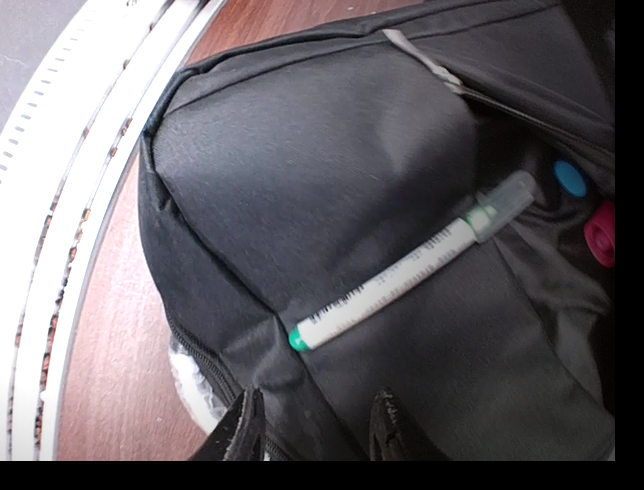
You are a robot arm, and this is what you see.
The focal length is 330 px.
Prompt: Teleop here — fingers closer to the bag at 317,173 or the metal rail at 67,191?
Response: The bag

